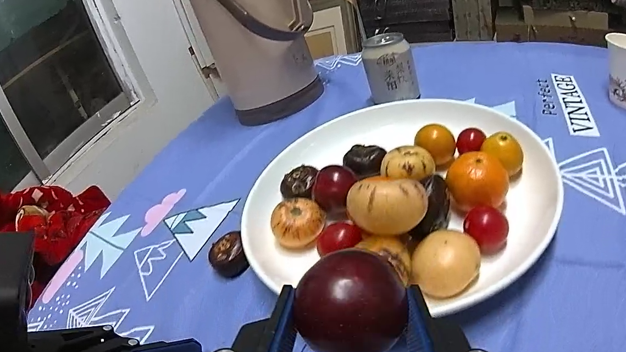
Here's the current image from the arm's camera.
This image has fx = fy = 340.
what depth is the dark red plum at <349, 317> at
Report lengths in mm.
100 millimetres
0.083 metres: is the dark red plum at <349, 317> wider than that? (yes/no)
No
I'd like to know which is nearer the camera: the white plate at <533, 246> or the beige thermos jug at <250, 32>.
The white plate
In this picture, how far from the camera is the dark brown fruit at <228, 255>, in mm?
269 millimetres
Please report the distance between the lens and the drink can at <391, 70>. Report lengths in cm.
39 centimetres
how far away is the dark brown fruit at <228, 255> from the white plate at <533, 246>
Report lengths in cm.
23 centimetres
